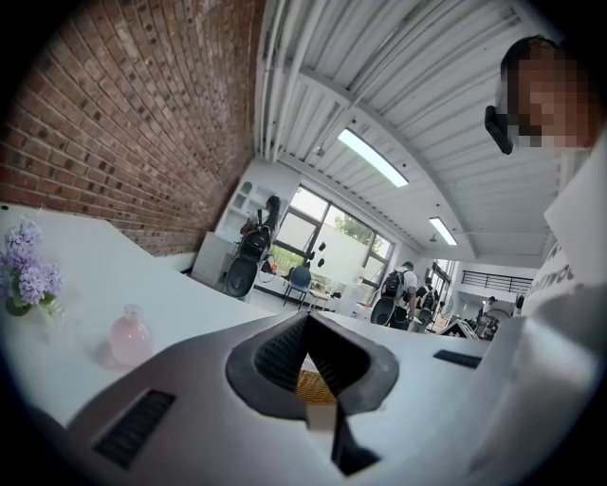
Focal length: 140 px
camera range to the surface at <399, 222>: 3.62 meters
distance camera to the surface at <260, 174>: 2.77 meters
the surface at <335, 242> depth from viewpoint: 3.71 meters
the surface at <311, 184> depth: 3.23 meters
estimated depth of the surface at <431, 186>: 1.69 meters
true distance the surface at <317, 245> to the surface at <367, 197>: 1.72 meters
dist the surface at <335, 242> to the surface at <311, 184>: 1.58 meters
